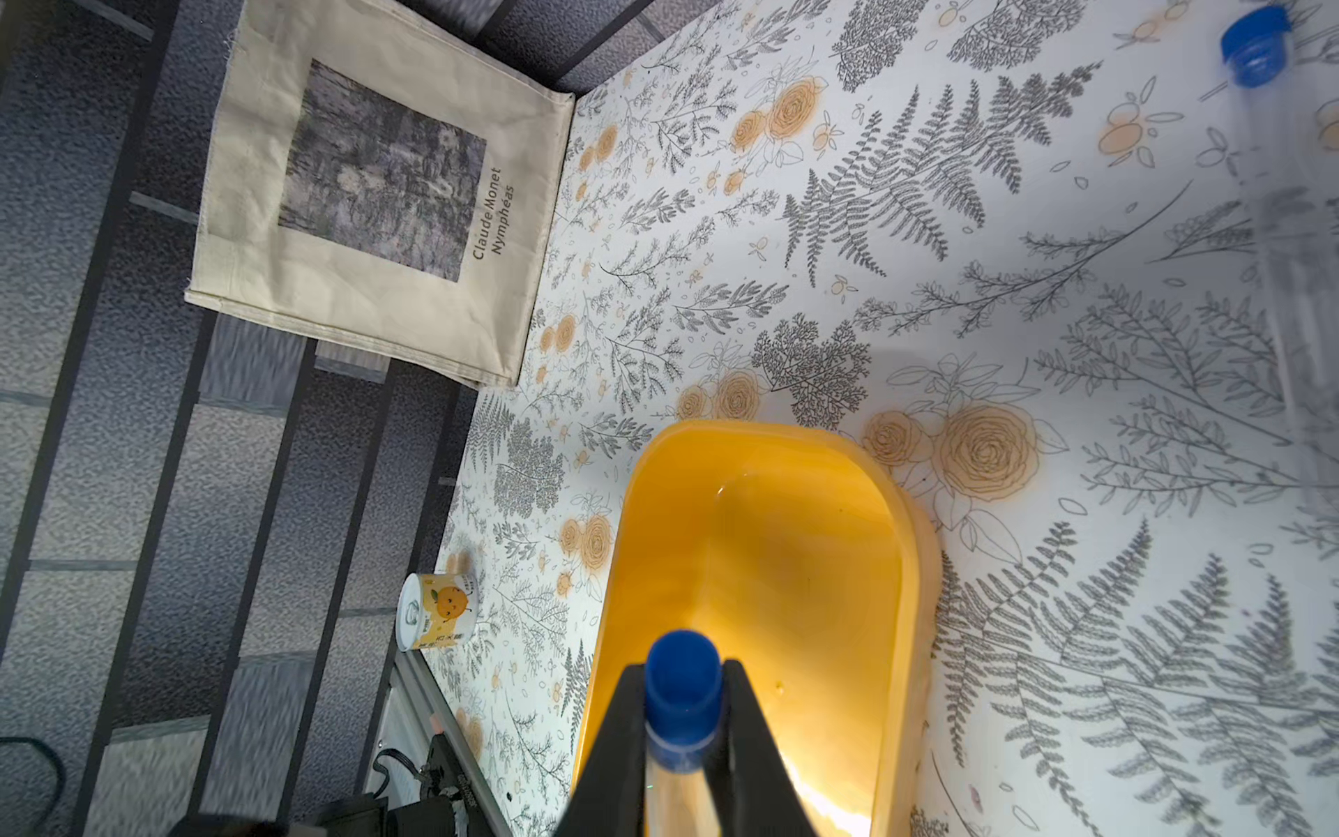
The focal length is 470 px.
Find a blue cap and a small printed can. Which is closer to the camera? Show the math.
Blue cap: pixel (681, 660), depth ≈ 8.4 cm
Small printed can: pixel (439, 600), depth ≈ 50.2 cm
Comparison: 8.4 < 50.2
Closer to the camera: blue cap
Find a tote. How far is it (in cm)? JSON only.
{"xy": [383, 169], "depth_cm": 49.7}
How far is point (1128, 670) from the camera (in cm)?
16.4
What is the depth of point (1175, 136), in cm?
18.0
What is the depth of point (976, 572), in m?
0.201
